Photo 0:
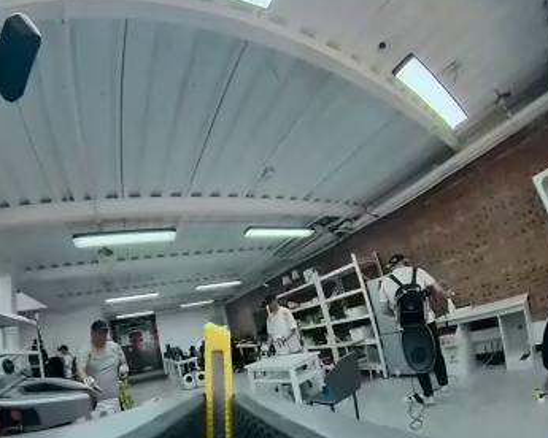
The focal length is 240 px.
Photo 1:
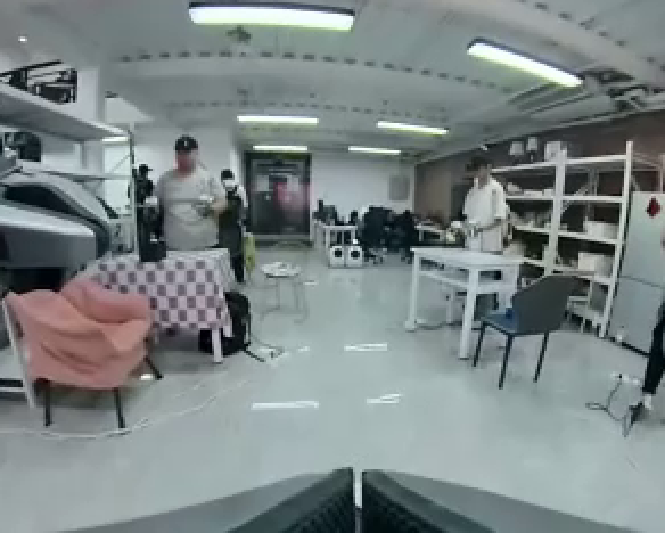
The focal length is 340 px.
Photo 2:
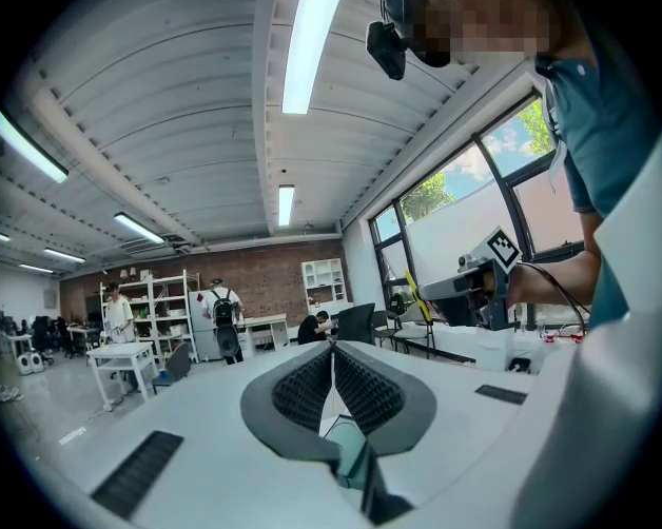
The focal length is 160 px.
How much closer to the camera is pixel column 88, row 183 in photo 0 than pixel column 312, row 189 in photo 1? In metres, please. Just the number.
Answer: 4.37
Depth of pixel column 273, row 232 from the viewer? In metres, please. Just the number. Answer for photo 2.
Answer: 4.05
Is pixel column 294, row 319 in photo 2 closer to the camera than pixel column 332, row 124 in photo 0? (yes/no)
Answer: No.
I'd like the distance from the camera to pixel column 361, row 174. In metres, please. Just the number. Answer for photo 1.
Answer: 6.40
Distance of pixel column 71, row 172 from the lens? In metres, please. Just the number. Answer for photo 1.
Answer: 2.50
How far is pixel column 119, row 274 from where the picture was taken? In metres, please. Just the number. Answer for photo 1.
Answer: 2.42
